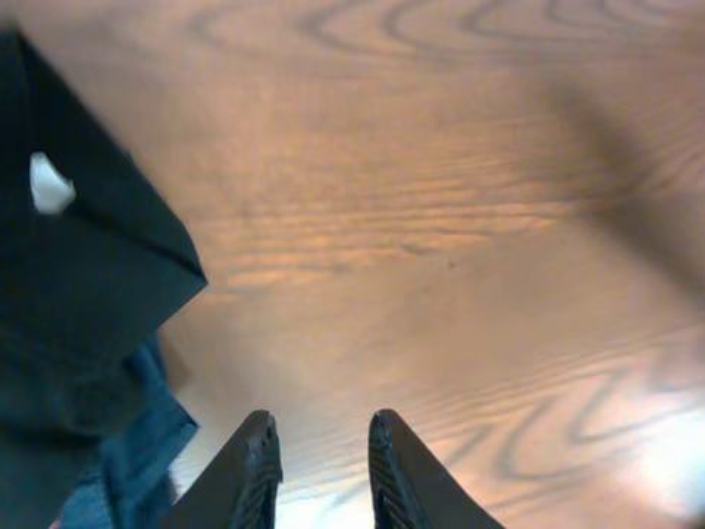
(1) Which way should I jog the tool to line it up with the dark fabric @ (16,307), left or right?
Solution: Left, no doubt.
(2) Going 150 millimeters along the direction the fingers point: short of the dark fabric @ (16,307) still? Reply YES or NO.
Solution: NO
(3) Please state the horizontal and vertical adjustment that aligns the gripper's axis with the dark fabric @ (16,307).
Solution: You'd move 143 millimeters left and 43 millimeters down.
